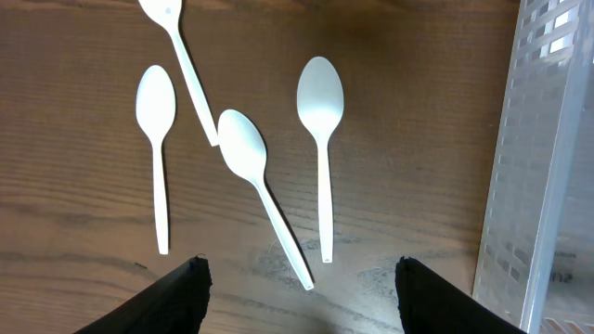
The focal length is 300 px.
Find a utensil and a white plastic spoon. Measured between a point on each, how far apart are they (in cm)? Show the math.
Utensil: pixel (320, 96), depth ~ 24.2 cm
White plastic spoon: pixel (155, 96), depth ~ 26.2 cm
Difference across the image ~ 14.3 cm
Depth difference = 26.2 - 24.2 = 2.0 cm
Straight-line distance = sqrt(difference across the image**2 + depth difference**2) = sqrt(14.3**2 + 2.0**2) = 14.4 cm
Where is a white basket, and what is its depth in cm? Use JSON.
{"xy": [533, 279], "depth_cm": 15.4}
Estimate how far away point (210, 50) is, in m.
0.252
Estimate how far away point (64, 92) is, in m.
0.276
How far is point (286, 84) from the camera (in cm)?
24.6
